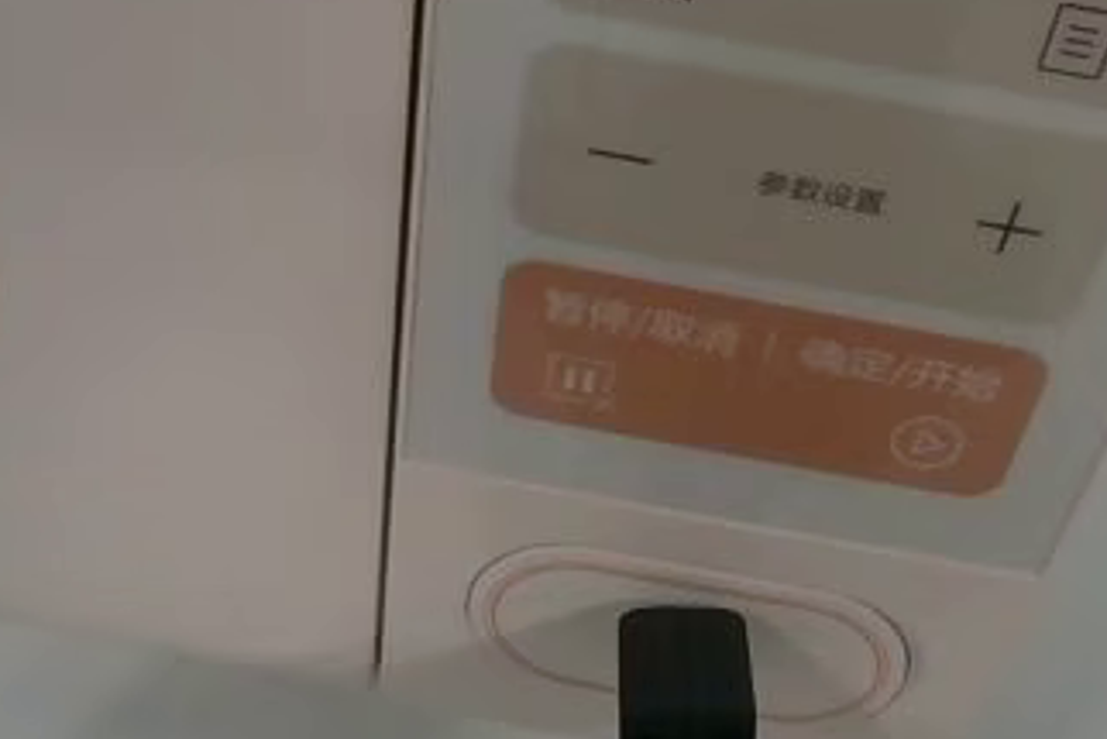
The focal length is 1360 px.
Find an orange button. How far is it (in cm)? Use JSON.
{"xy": [761, 369], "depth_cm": 14.6}
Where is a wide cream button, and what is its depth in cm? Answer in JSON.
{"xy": [551, 613], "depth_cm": 17.5}
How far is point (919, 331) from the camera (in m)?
0.141
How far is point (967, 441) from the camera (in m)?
0.149
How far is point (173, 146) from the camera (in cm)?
14.0
